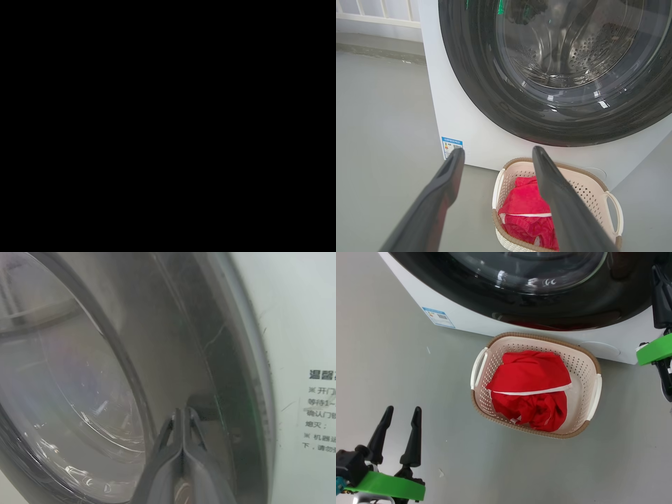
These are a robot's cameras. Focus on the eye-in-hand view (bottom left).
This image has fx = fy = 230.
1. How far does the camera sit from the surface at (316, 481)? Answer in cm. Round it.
13
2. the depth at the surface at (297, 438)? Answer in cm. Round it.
13
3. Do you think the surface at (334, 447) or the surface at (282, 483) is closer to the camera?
surface at (334, 447)
